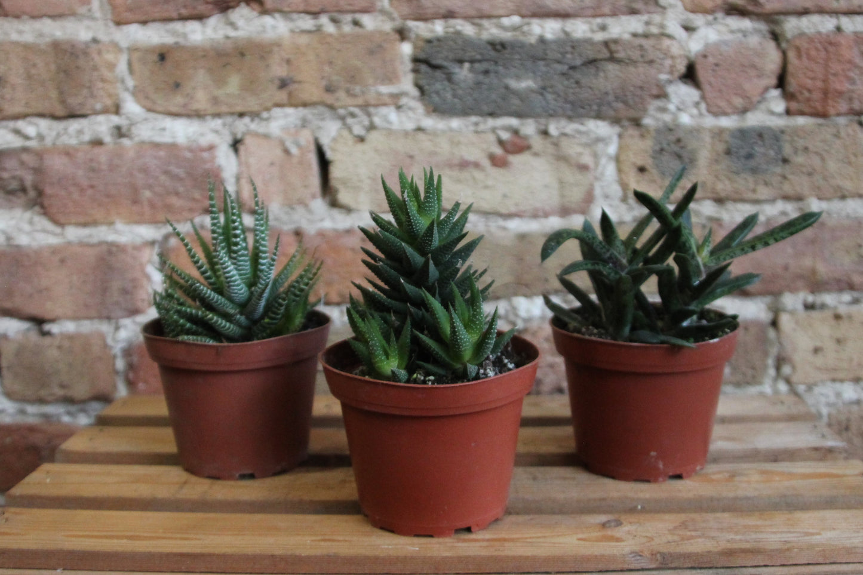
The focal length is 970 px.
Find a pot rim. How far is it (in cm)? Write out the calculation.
Pixel: (429, 394)
Edges: (331, 389), (531, 387)
Size in the image = √((531 − 331)² + (389 − 387)²) = 200 px
Real size ≈ 9.8 cm
Depth = focal length × real size / size in the image = 970 × 9.8 / 200 = 47.5 cm
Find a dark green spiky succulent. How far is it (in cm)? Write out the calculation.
Pixel: (672, 279)
Edges: (545, 297), (817, 219)
Size in the image = √((817 − 545)² + (297 − 219)²) = 283 px
Real size ≈ 15.6 cm
Depth = focal length × real size / size in the image = 970 × 15.6 / 283 = 53.5 cm
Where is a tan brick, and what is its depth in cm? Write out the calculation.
Pixel: (267, 73)
Edges: (135, 80), (399, 65)
Size in the image = √((399 − 135)² + (80 − 65)²) = 264 px
Real size ≈ 17.7 cm
Depth = focal length × real size / size in the image = 970 × 17.7 / 264 = 65.0 cm
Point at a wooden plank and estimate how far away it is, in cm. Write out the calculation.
Pixel: (533, 445)
Edges: (61, 445), (847, 445)
Size in the image = 847 − 61 = 786 px
Real size ≈ 47.6 cm
Depth = focal length × real size / size in the image = 970 × 47.6 / 786 = 58.7 cm
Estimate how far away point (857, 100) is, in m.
0.654
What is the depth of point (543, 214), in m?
0.665
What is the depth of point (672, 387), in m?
0.530
